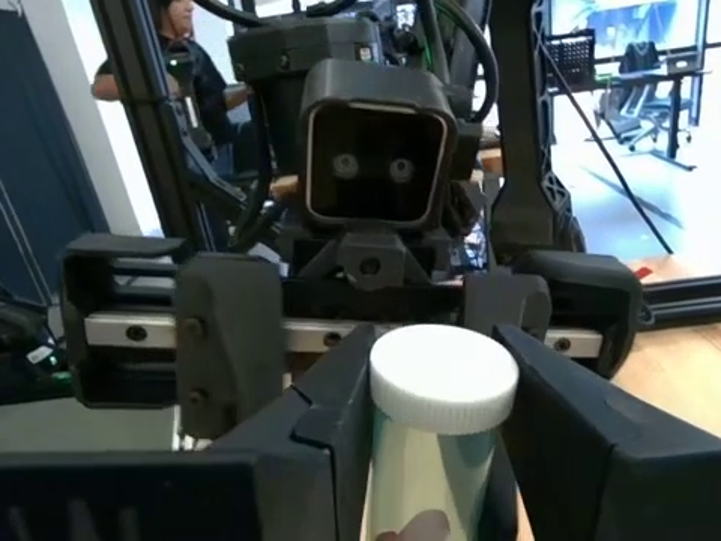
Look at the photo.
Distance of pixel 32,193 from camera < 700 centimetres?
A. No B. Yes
B
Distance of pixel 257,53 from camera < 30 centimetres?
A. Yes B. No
A
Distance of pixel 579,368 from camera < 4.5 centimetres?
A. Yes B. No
B
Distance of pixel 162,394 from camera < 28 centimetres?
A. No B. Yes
B
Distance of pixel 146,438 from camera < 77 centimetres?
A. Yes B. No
A
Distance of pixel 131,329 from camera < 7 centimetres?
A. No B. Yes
A
